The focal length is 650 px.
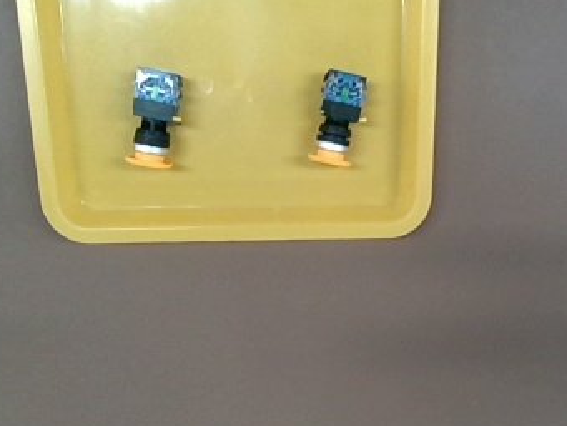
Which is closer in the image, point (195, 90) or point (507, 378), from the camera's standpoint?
point (195, 90)

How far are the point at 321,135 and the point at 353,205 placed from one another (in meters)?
0.08

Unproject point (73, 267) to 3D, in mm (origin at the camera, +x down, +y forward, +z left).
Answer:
(50, 605, 189)

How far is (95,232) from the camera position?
1.875ft

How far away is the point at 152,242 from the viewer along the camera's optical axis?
599mm

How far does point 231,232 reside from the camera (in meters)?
0.57

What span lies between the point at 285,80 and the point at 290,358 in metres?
0.26

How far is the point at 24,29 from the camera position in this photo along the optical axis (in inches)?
21.27

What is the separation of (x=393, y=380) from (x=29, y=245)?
0.36 meters

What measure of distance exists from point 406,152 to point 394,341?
0.18 metres

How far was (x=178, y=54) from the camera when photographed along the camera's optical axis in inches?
22.46

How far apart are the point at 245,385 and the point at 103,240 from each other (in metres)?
0.19

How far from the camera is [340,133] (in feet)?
1.82

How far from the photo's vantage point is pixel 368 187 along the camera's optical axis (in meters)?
0.59

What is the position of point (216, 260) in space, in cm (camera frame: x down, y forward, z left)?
(4.4, 60.3, 6.0)

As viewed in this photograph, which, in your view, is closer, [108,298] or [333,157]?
[333,157]

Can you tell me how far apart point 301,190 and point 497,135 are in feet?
0.61

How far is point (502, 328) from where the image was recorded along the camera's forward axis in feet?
2.01

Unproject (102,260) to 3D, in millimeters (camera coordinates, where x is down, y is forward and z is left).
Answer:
(44, 604, 163)

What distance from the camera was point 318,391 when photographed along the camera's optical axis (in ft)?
2.06

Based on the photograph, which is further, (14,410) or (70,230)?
(14,410)
